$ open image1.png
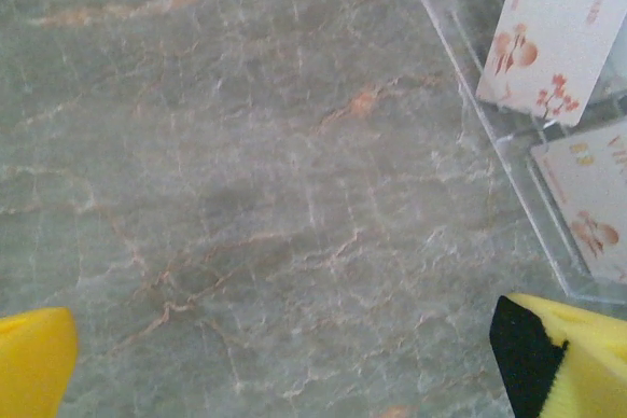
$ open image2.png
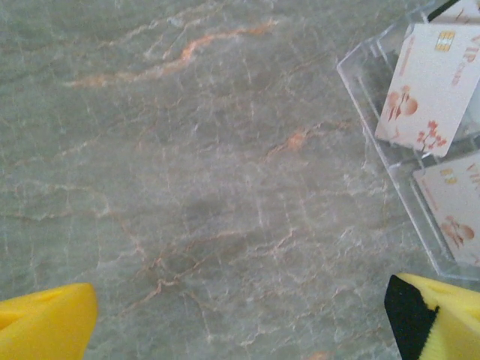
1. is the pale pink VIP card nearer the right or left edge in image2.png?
right
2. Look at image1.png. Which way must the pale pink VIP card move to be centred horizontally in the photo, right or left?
left
